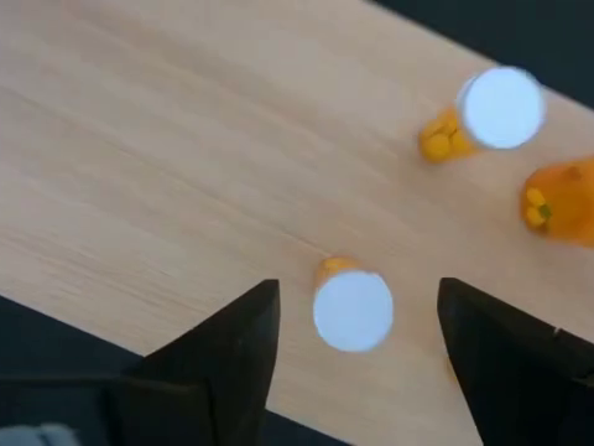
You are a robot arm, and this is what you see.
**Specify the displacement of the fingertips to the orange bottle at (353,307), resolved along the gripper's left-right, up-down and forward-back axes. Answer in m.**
0.000 left, 0.015 down and 0.016 forward

